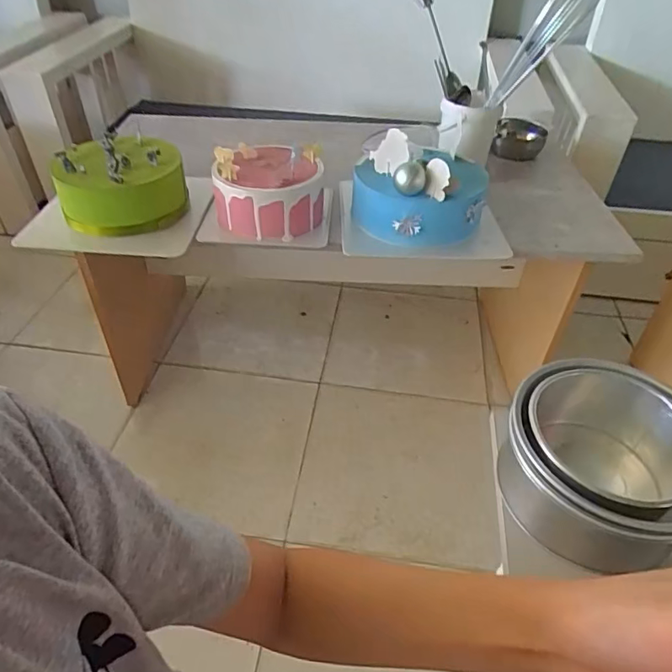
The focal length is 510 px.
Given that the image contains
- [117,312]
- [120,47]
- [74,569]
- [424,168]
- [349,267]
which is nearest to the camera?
[74,569]

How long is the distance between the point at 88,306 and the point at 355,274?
888 millimetres

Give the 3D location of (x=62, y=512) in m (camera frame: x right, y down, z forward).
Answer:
(-0.121, 0.078, 0.228)

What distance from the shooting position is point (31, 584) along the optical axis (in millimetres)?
205

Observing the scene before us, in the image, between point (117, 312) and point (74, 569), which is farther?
point (117, 312)

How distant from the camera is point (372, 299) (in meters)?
1.492

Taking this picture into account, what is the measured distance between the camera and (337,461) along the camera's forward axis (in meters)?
1.113

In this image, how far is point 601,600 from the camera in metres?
0.200

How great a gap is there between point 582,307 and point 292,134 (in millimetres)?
969

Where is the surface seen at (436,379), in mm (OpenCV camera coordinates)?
(250, 108, 1280)

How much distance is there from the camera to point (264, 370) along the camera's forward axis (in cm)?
128.8

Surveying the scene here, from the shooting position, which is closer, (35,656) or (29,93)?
(35,656)

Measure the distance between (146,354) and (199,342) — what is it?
0.158m

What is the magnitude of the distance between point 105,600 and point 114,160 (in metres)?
0.715

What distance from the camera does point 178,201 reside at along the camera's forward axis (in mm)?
800

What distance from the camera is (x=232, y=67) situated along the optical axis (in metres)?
1.741

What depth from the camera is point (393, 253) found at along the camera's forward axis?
0.835 m

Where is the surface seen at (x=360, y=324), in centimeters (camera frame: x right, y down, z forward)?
(6.7, -3.2, 143.2)

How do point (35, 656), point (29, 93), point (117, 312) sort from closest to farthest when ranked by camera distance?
point (35, 656) < point (117, 312) < point (29, 93)

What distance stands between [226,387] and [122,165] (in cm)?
60.0

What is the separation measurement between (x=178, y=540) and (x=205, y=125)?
113.8 cm

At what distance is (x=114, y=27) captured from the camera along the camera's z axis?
1726mm

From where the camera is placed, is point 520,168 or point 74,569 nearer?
point 74,569
